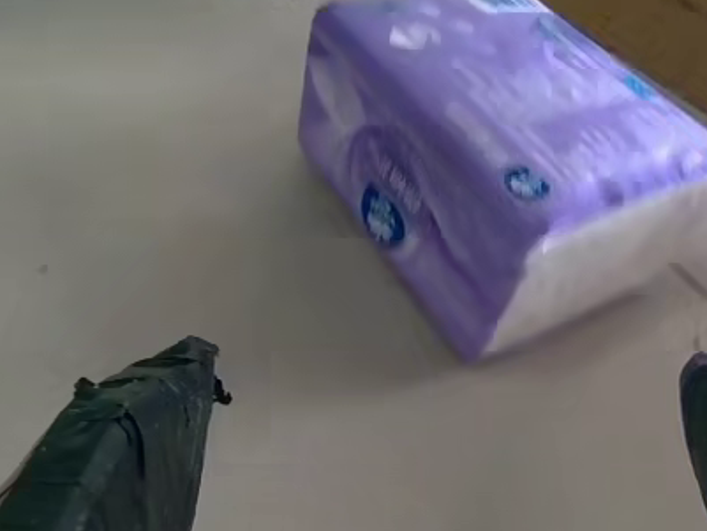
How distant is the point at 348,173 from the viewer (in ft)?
0.796

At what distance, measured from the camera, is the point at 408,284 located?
22.9 centimetres

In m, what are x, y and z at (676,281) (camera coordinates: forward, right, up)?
(0.251, 0.118, -0.006)

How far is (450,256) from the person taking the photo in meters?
0.207

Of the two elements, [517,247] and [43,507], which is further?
[517,247]

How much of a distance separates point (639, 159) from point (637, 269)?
4.5cm

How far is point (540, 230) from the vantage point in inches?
7.06

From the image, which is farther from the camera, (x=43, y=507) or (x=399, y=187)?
(x=399, y=187)

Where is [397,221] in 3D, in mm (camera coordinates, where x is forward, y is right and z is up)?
(225, 14, 14)

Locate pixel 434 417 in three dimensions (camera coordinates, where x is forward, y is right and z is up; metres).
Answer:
(0.194, 0.023, -0.043)

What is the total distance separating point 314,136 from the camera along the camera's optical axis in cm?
25.2

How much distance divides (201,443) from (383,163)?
0.473 feet

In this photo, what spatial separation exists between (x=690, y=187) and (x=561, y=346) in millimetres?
61

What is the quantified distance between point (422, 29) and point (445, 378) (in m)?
0.112

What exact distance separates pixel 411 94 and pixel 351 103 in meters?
0.026

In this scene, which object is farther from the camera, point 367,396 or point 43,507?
point 367,396

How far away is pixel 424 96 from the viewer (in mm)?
208

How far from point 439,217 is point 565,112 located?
0.049 m

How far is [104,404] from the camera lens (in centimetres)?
7.4

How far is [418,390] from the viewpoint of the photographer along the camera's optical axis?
200 millimetres

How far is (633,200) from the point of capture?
19.1 centimetres
